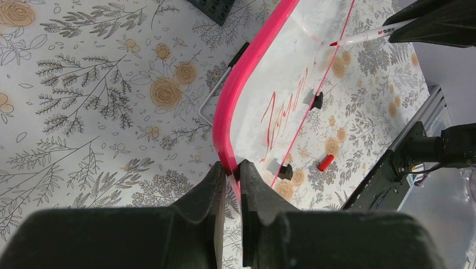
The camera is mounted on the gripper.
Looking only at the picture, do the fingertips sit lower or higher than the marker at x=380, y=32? lower
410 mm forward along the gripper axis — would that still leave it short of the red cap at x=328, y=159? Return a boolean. false
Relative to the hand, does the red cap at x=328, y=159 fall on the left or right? right
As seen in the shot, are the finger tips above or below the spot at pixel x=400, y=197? above
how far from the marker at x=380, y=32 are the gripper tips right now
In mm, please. 204 mm
